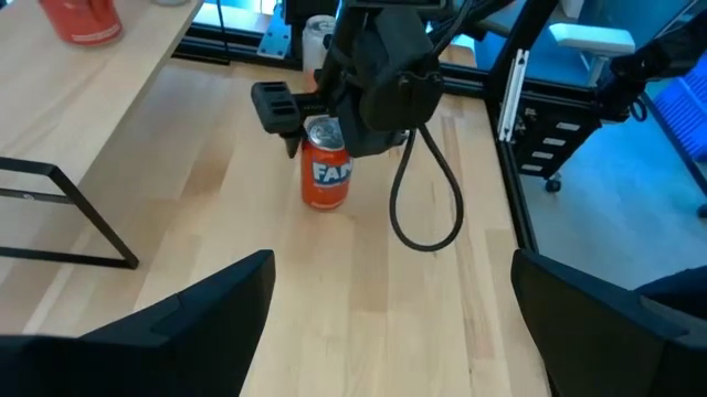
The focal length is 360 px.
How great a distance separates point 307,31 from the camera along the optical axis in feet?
1.768

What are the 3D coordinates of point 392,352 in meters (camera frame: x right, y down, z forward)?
(0.040, 0.168, 0.399)

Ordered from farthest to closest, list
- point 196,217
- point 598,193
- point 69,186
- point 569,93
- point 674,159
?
point 674,159 → point 598,193 → point 569,93 → point 196,217 → point 69,186

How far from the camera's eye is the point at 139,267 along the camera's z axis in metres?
0.412

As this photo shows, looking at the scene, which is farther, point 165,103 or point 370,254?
point 165,103

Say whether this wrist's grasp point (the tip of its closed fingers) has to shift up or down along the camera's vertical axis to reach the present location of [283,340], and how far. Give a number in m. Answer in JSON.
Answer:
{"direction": "down", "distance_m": 0.132}

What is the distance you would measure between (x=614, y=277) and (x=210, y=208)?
1.660 metres

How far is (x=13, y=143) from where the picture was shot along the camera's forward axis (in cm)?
31.3

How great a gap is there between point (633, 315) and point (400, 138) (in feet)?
0.965

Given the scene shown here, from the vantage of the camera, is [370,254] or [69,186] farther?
[370,254]

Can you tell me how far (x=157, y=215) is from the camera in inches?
17.82

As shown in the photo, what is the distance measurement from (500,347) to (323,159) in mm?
303

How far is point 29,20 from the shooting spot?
0.409 m

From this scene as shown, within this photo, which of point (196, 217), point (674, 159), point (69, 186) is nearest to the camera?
point (69, 186)

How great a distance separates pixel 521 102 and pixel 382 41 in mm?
529

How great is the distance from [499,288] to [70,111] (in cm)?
51.9

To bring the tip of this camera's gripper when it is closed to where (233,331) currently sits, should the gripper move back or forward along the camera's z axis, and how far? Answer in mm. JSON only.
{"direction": "back", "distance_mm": 29}

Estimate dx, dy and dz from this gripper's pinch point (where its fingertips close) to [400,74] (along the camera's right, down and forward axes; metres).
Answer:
(0.020, -0.109, 0.140)

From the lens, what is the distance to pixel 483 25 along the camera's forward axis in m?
0.740

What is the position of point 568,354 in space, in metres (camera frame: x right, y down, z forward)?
(0.048, 0.035, 0.081)

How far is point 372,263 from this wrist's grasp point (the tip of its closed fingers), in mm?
353

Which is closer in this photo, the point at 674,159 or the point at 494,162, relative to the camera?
the point at 494,162

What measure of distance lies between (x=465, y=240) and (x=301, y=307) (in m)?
0.241

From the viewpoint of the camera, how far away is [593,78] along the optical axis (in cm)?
119.8

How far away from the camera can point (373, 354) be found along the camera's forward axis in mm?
394

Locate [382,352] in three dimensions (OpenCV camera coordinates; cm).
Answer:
(2.9, 16.7, 39.7)

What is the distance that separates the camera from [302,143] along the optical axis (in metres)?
0.413
